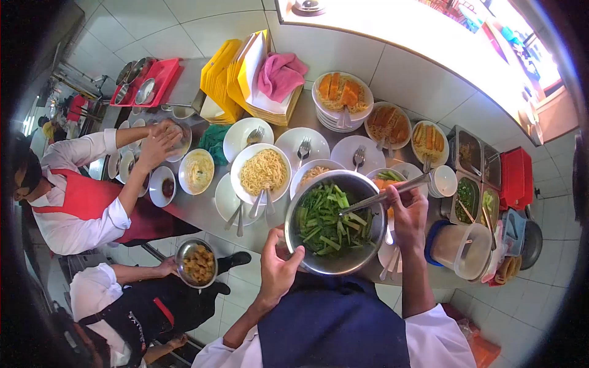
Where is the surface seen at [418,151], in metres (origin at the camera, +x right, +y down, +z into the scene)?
(0.413, -0.096, 0.554)

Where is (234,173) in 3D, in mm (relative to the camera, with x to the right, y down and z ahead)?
(-186, -14, 523)

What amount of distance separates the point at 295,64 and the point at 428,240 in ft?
2.400

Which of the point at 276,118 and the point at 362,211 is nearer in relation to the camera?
the point at 362,211

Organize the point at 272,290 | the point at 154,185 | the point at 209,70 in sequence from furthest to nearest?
the point at 154,185
the point at 209,70
the point at 272,290

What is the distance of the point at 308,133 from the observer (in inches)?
23.90

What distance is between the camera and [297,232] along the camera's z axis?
1.376 feet

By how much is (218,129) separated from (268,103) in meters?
0.254

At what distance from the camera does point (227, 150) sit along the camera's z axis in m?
0.588

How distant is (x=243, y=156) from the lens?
0.529 m

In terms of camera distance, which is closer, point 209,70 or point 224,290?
point 209,70

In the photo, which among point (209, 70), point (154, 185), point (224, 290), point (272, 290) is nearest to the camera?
point (272, 290)

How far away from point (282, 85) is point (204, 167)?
394mm

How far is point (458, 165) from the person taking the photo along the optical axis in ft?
1.520

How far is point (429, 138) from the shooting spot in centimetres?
52.4

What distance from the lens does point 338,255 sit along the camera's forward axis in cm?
40.5

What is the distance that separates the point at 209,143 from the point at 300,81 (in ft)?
1.248

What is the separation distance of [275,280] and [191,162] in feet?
1.755

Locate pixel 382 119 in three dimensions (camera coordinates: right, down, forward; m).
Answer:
(0.278, -0.196, 0.561)

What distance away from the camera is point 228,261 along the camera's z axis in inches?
52.94

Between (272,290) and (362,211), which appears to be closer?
(272,290)

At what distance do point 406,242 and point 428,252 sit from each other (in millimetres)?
364

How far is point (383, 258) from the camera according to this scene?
0.489 m
